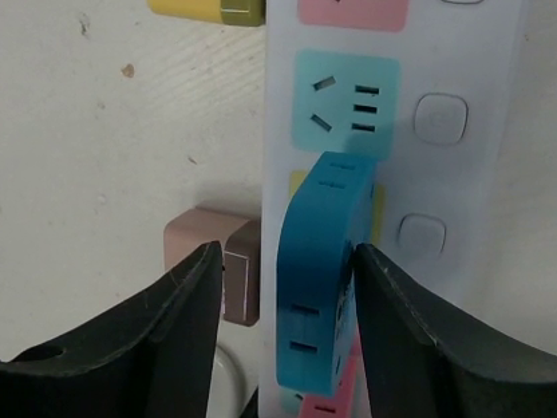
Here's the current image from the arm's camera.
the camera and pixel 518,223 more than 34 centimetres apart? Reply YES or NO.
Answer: NO.
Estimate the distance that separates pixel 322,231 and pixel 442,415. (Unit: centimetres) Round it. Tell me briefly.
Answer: The distance from pixel 322,231 to pixel 442,415 is 8 centimetres.
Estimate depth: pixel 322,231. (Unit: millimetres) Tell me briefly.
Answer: In this image, the depth of pixel 322,231 is roughly 136 millimetres.
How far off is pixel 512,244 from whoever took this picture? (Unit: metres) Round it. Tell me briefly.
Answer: Pixel 512,244 is at a depth of 0.20 metres.
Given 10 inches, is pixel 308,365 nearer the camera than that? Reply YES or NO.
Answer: YES.
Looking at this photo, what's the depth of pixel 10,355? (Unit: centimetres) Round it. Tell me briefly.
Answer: Pixel 10,355 lies at roughly 36 centimetres from the camera.
